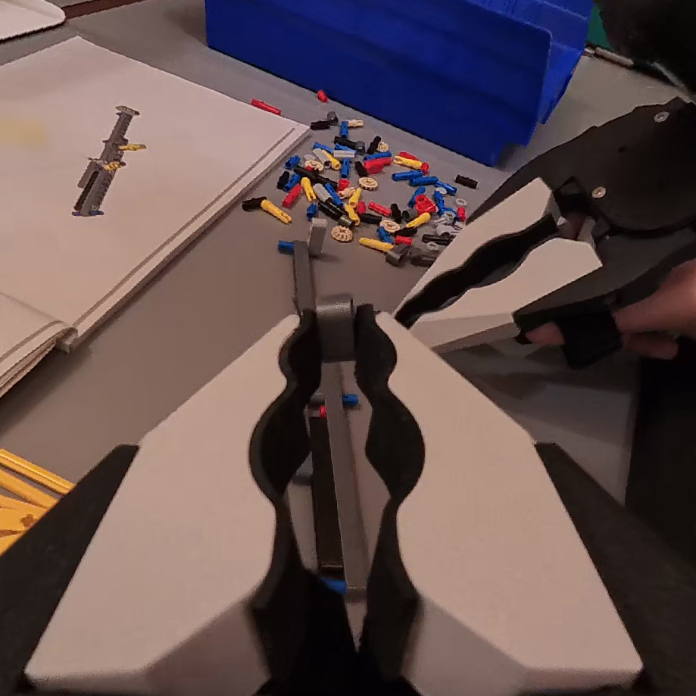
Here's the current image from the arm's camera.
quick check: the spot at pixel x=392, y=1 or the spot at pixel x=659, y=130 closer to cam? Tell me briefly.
It's the spot at pixel x=659, y=130.
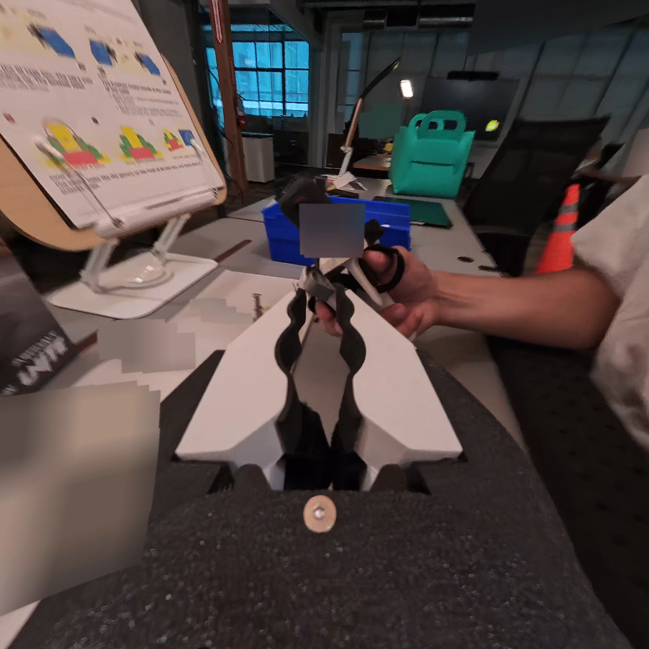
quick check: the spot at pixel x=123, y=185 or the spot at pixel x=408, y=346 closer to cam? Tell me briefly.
It's the spot at pixel x=408, y=346.
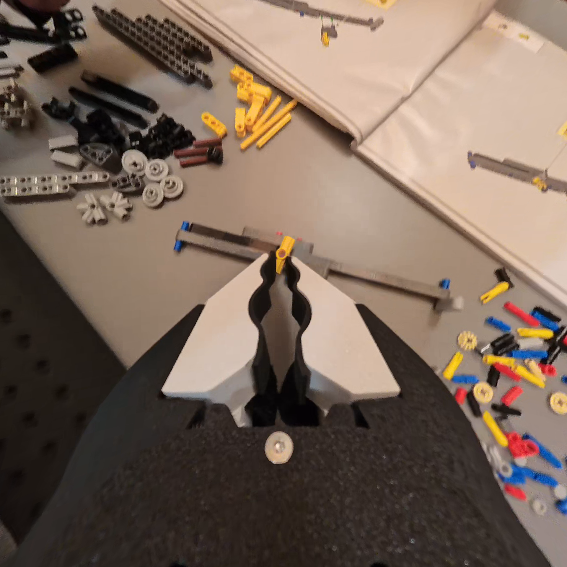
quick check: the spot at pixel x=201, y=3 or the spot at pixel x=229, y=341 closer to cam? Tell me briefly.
It's the spot at pixel x=229, y=341.
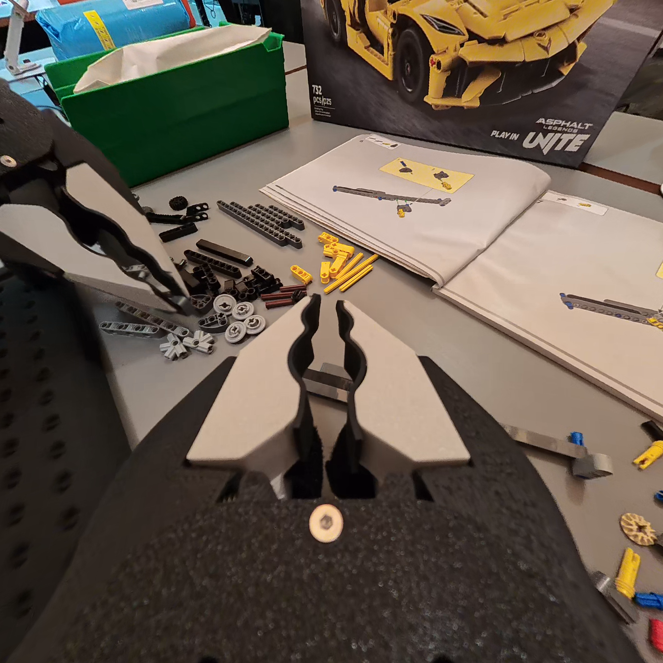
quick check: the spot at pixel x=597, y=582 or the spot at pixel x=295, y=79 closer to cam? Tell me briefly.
It's the spot at pixel x=597, y=582.
